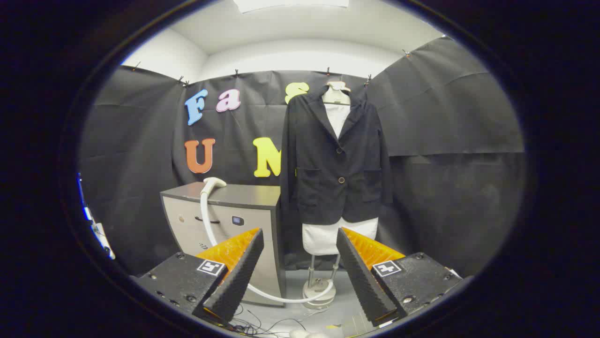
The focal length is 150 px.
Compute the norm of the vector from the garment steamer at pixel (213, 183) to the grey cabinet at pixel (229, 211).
The segment joining the garment steamer at pixel (213, 183) and the grey cabinet at pixel (229, 211) has a length of 23.3 centimeters.
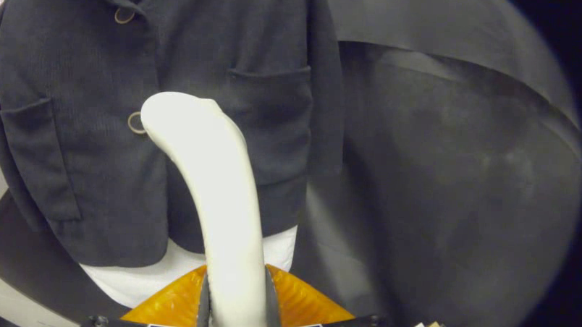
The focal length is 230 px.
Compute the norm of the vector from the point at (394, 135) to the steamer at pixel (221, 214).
The segment joining the point at (394, 135) and the steamer at pixel (221, 214) has a length of 44.3 centimeters.
